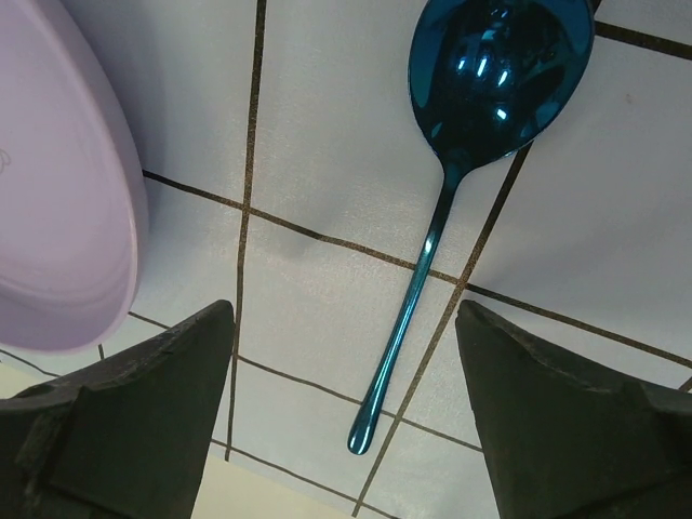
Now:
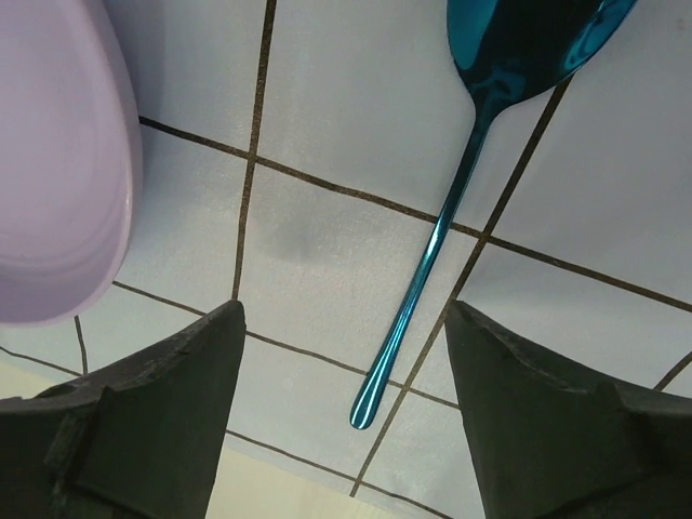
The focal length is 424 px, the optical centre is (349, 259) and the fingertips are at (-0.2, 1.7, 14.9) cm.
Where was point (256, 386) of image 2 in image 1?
[261, 410]
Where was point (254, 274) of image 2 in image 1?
[253, 310]
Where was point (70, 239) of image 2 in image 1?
[92, 275]
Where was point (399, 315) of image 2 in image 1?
[388, 350]
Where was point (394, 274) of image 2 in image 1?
[380, 314]
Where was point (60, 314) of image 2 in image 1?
[85, 342]
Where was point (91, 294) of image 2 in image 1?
[111, 324]
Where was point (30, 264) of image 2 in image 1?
[59, 296]
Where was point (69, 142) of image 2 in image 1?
[87, 192]
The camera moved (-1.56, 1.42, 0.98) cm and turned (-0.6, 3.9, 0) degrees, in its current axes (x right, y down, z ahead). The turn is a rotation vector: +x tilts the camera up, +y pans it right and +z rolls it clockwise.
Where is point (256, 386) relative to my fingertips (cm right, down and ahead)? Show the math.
In image 1: (261, 410)
Lens distortion: small
With the camera's turn undone = (261, 410) rotated by (0.6, -3.9, 0) degrees = (231, 407)
Shift in x = 231 - 256 = -25 px
Pixels from centre = 231 - 349 = -118 px
Depth = (focal length * move right - pixels from centre * move ahead) / shift = (424 * (-1.56) - (-118) * 0.98) / (-25) = (-661.44 - (-115.64)) / (-25) = -545.8 / (-25) = 21.8 cm
Right of the camera = (x - centre x) * depth / focal length = (256 - 349) * 21.8 / 424 = -4.8 cm
Down from the camera = (y - centre y) * depth / focal length = (386 - 259) * 21.8 / 424 = 6.5 cm
From the fingertips = (right, down, depth) - fingertips = (-4.8, 6.5, 21.8) - (-0.2, 1.7, 14.9) = (-4.6, 4.8, 6.9) cm
Would the fingertips close on that exact spot? no
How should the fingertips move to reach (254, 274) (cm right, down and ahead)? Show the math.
In image 1: (253, 310)
Lens distortion: small
With the camera's turn undone = (253, 310) rotated by (0.6, -3.9, 0) degrees = (222, 306)
Shift in x = 222 - 254 = -32 px
Pixels from centre = 222 - 349 = -127 px
Depth = (focal length * move right - pixels from centre * move ahead) / shift = (424 * (-1.56) - (-127) * 0.98) / (-32) = (-661.44 - (-124.46)) / (-32) = -536.98 / (-32) = 16.8 cm
Right of the camera = (x - centre x) * depth / focal length = (254 - 349) * 16.8 / 424 = -3.8 cm
Down from the camera = (y - centre y) * depth / focal length = (274 - 259) * 16.8 / 424 = 0.6 cm
From the fingertips = (right, down, depth) - fingertips = (-3.8, 0.6, 16.8) - (-0.2, 1.7, 14.9) = (-3.6, -1.1, 1.9) cm
Would the fingertips close on that exact spot? no
